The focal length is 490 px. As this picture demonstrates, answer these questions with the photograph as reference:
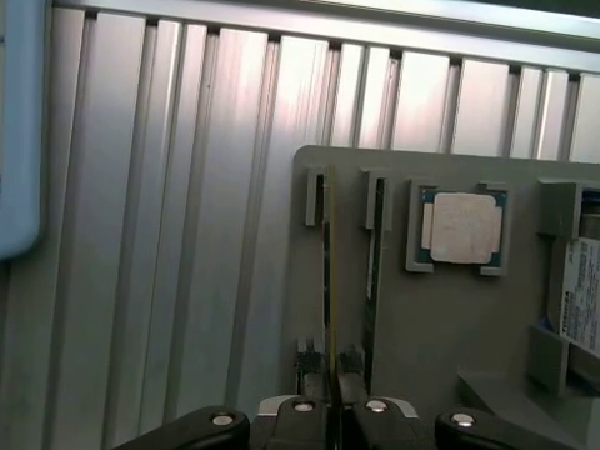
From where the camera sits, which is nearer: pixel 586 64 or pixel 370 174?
pixel 370 174

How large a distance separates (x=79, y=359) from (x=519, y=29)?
0.359 meters

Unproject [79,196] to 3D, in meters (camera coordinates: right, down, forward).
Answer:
(-0.143, -0.018, 0.318)

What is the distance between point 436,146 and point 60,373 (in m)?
0.288

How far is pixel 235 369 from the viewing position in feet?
1.066

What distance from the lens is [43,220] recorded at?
29.7 centimetres

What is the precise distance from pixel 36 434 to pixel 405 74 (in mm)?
341

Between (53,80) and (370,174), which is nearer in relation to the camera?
(370,174)

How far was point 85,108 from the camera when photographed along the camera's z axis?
0.314 m

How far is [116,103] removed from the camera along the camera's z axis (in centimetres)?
31.4

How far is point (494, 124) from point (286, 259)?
16.1 centimetres

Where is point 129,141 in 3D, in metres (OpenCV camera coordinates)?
(-0.111, -0.054, 0.316)

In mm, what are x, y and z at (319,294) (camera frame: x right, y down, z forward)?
(12, 44, 313)

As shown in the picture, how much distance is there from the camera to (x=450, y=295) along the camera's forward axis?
1.031 feet

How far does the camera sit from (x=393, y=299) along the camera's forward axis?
313 millimetres

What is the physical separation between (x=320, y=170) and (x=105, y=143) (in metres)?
0.142

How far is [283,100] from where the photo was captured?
31.6 cm

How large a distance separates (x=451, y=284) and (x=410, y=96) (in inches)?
4.85

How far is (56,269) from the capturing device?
0.320 m

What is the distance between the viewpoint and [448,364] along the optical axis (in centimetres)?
31.7
